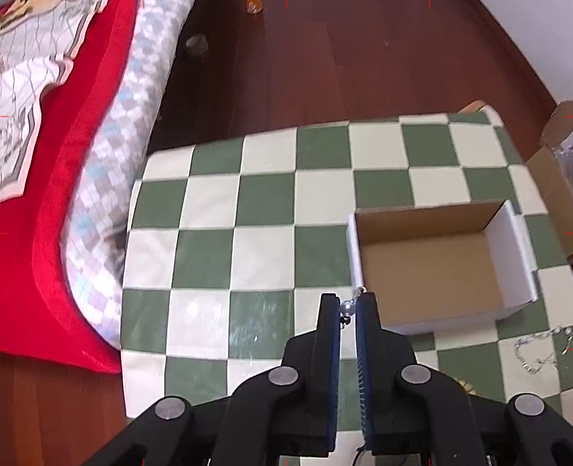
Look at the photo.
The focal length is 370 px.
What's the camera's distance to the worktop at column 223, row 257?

44 cm

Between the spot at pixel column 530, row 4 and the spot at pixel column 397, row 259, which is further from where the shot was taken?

The spot at pixel column 530, row 4

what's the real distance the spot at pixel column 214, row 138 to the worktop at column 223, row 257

77 cm

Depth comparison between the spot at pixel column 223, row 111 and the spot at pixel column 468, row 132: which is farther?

The spot at pixel column 223, row 111

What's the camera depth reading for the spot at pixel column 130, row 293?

43 cm

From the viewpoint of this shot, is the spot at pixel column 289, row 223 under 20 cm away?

Nope

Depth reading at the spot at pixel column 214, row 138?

112 cm

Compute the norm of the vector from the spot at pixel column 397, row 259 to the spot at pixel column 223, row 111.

94 cm

